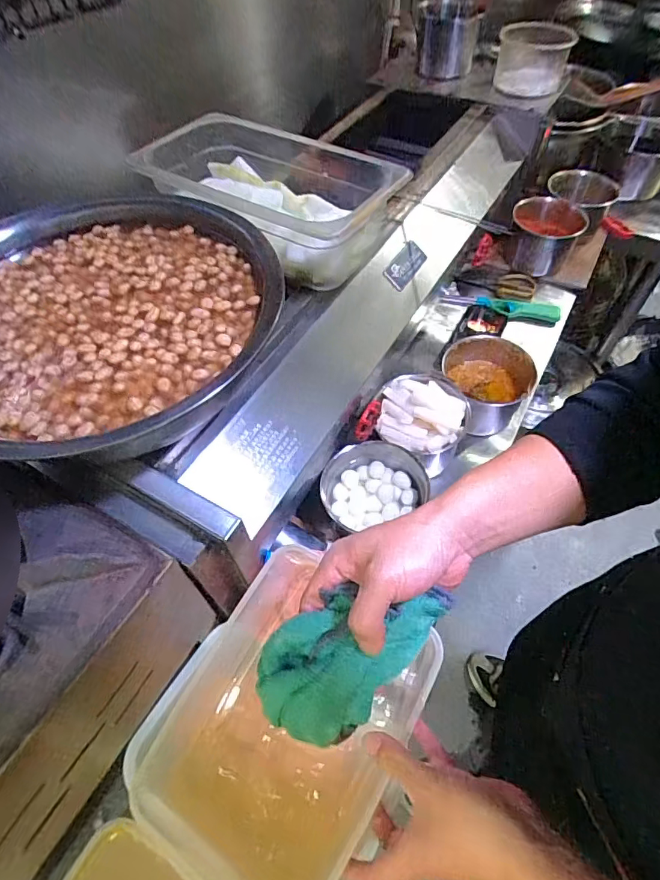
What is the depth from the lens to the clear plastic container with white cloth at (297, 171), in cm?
58.9
